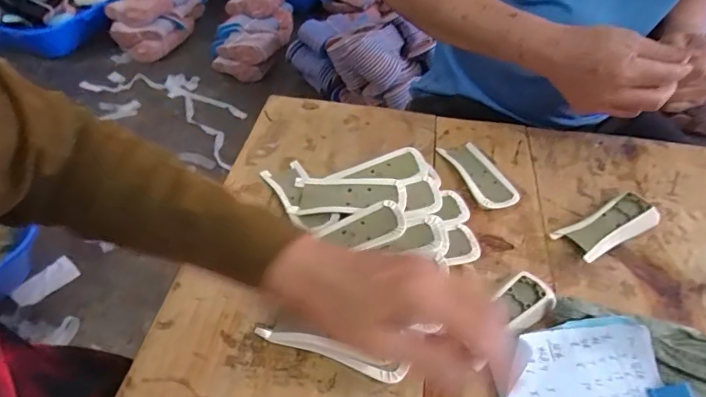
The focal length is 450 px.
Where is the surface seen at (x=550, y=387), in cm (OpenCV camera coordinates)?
(15.5, 14.9, 35.3)

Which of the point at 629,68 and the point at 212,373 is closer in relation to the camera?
the point at 212,373

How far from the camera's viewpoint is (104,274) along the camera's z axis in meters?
1.27

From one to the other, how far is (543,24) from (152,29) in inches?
73.52

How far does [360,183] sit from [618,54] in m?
0.29

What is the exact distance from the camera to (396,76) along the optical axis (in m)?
1.68

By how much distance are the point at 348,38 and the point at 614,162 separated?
127.4 cm

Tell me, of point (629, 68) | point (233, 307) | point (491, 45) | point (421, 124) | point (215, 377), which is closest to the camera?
point (215, 377)

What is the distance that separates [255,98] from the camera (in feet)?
5.98

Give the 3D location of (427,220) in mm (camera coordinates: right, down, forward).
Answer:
(71, 21, 428)

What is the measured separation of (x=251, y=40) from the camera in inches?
73.43

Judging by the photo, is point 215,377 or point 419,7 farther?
point 419,7

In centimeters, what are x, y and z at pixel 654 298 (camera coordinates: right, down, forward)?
(28.9, 9.6, 43.3)

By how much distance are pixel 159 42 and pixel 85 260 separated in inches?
42.26

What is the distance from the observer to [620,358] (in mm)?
369

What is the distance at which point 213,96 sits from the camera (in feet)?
6.17

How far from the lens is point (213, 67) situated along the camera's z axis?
1944 millimetres

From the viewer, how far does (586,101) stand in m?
0.50

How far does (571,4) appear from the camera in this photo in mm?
668

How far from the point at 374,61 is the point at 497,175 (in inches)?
49.01

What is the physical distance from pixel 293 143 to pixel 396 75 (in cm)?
120.5

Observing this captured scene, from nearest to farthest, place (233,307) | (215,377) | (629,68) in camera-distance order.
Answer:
(215,377) → (233,307) → (629,68)
